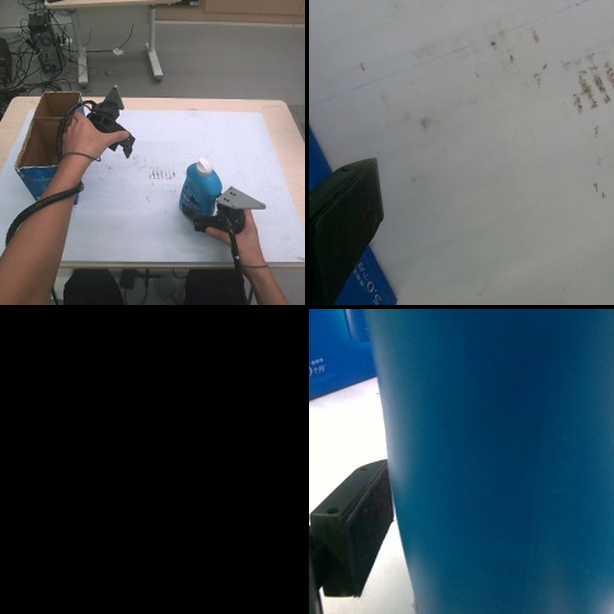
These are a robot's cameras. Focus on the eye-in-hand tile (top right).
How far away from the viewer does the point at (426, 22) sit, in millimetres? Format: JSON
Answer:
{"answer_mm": 198}
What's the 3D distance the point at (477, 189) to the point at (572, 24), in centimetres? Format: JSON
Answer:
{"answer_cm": 14.5}
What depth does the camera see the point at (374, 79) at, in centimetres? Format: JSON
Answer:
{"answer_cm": 20.0}
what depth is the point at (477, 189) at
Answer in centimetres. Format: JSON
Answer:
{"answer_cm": 21.6}
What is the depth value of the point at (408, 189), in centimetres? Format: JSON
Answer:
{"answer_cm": 21.1}
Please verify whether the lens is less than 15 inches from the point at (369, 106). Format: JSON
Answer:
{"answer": true}
